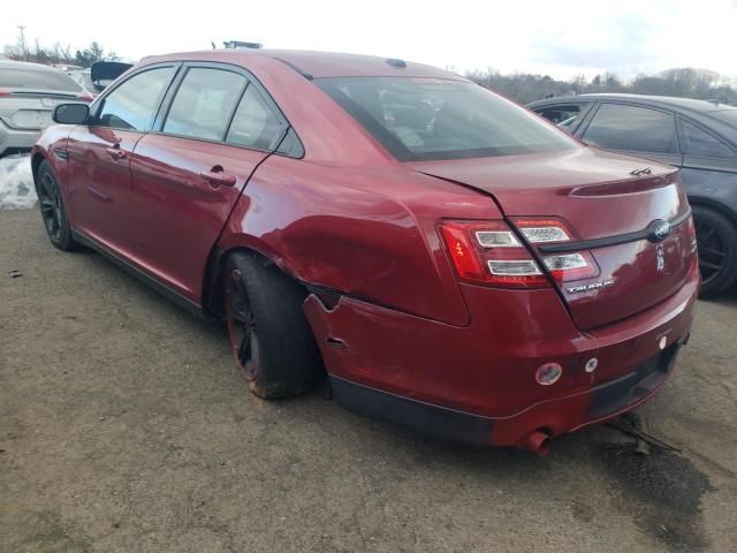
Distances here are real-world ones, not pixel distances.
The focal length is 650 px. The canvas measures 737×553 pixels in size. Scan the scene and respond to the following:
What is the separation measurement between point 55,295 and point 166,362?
1.33 meters

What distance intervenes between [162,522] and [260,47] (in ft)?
8.64

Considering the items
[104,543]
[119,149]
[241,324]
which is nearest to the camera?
[104,543]

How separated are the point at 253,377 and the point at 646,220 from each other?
1770mm

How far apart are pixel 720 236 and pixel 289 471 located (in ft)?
11.7

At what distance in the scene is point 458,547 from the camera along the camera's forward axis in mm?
2100

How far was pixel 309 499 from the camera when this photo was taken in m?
2.30

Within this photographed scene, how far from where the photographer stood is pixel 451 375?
2172 millimetres

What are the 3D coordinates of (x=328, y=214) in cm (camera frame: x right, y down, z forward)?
(-15, -23, 238)

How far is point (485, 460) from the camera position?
2562 mm

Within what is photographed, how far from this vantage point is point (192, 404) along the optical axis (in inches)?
114

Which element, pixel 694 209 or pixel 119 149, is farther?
pixel 694 209

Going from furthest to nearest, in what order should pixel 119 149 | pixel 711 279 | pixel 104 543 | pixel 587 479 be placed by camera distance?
1. pixel 711 279
2. pixel 119 149
3. pixel 587 479
4. pixel 104 543

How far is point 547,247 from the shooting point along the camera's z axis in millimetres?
2059

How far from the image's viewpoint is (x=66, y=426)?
8.80 ft

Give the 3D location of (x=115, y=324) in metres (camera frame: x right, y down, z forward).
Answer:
(-1.45, 0.27, 3.74)

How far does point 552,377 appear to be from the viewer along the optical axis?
2115mm

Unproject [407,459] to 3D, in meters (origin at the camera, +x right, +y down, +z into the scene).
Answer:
(0.15, 0.72, 2.56)

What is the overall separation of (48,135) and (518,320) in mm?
4263

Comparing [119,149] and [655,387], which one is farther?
[119,149]

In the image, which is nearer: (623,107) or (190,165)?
(190,165)

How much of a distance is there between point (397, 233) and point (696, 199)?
3.32m

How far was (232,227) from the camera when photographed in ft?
9.27
